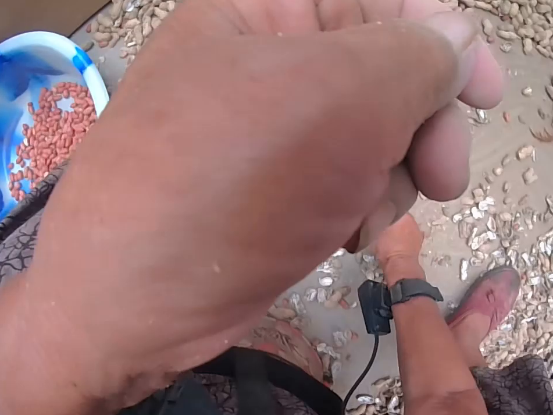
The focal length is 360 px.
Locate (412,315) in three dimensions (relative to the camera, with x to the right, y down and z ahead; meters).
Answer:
(0.149, 0.116, 0.360)

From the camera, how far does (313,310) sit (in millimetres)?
556

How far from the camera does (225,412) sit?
28.4 centimetres

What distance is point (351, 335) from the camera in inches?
22.02

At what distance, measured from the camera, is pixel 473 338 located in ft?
1.50

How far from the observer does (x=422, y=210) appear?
0.54m

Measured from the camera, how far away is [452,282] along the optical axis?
544mm

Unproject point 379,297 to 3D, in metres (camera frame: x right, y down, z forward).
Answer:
(0.124, 0.106, 0.409)

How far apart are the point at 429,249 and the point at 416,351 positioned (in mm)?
255

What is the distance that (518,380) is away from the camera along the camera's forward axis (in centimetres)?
31.9

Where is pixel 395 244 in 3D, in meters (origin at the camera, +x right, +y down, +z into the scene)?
(0.151, 0.045, 0.434)

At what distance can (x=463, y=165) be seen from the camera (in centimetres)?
6.8

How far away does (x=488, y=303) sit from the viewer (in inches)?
19.03
